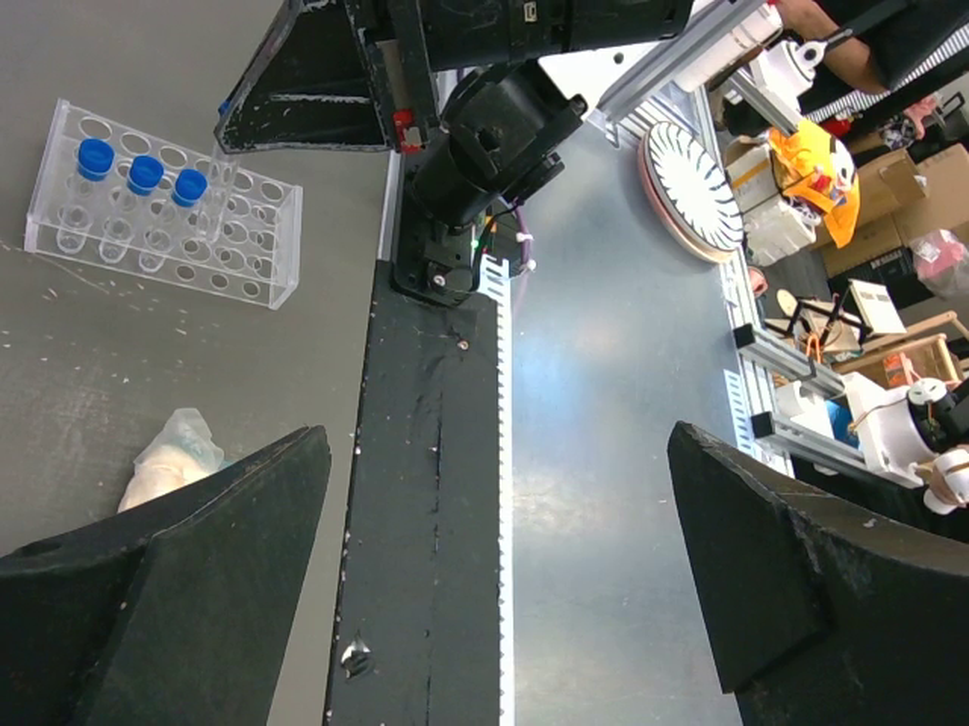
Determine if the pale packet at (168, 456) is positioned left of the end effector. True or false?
True.
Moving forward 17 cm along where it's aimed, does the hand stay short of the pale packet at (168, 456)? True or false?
False.
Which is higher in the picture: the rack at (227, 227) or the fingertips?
In the picture, the rack at (227, 227) appears higher than the fingertips.
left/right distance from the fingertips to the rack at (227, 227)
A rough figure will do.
Just about 17 cm to the left.
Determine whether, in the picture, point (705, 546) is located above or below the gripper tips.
Point (705, 546) appears below the gripper tips in the picture.
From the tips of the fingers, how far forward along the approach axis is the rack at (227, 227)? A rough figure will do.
23 cm or so.
